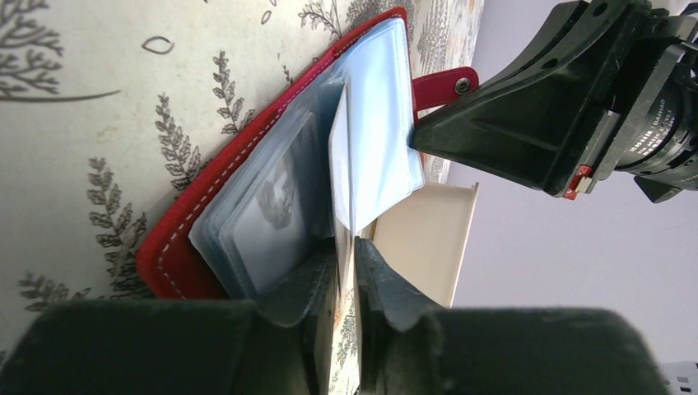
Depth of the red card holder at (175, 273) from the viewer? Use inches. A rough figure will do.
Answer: about 3 inches
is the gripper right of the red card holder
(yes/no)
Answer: yes
